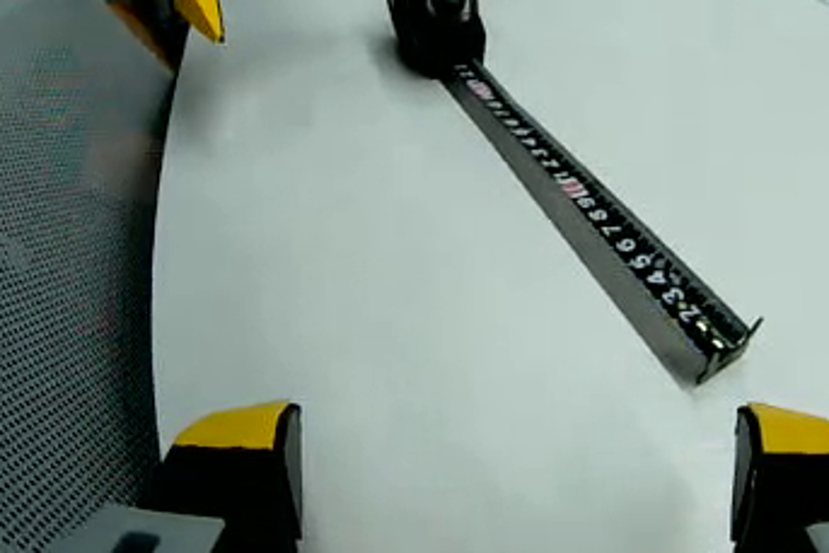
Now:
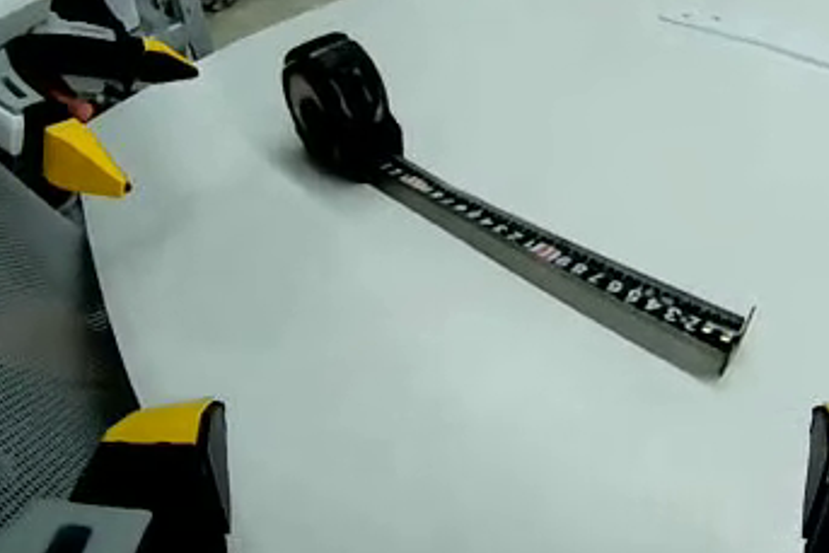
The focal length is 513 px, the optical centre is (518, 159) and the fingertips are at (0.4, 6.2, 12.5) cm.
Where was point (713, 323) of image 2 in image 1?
[711, 322]
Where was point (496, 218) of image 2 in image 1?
[541, 141]
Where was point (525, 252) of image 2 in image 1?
[553, 182]
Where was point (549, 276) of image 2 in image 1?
[567, 214]
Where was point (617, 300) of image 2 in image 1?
[621, 261]
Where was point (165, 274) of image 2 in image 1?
[225, 121]
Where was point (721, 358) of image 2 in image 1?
[702, 365]
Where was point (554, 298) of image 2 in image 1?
[564, 239]
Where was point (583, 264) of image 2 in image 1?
[605, 211]
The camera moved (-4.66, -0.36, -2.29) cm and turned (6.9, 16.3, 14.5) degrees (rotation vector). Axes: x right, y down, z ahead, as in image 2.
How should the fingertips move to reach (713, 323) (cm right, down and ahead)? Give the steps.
Same point in image 1: (711, 322)
Lens distortion: noticeable, but triangulation still works here
With the camera's turn undone = (711, 322) rotated by (-6.9, -16.3, -14.5) degrees = (603, 343)
Disparity in x = 603 - 713 = -110 px
Pixels from centre = 603 - 518 = 85 px
Depth = (focal length × move right - pixels from centre × move ahead) / disparity = (513 × (-4.66) - 85 × (-2.29)) / (-110) = (-2390.58 - (-194.65)) / (-110) = -2195.93 / (-110) = 20.0 cm
Right of the camera ≈ 8.3 cm
Down from the camera ≈ 7.0 cm
Offset = (right, down, depth) - fingertips = (8.3, 7.0, 20.0) - (0.4, 6.2, 12.5) = (7.9, 0.8, 7.5) cm
Between the fingers? no
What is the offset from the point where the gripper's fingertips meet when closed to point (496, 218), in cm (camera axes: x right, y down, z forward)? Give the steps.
Same point in image 1: (541, 141)
Lens distortion: small
With the camera's turn undone = (541, 141) rotated by (-6.9, -16.3, -14.5) degrees = (396, 217)
Disparity in x = 396 - 496 = -100 px
Pixels from centre = 396 - 518 = -122 px
Depth = (focal length × move right - pixels from centre × move ahead) / disparity = (513 × (-4.66) - (-122) × (-2.29)) / (-100) = (-2390.58 - 279.38) / (-100) = -2669.96 / (-100) = 26.7 cm
Right of the camera = (x - centre x) × depth / focal length = (496 - 518) × 26.7 / 513 = -1.1 cm
Down from the camera = (y - centre y) × depth / focal length = (218 - 159) × 26.7 / 513 = 3.1 cm
Offset = (right, down, depth) - fingertips = (-1.1, 3.1, 26.7) - (0.4, 6.2, 12.5) = (-1.5, -3.1, 14.2) cm
Between the fingers? no
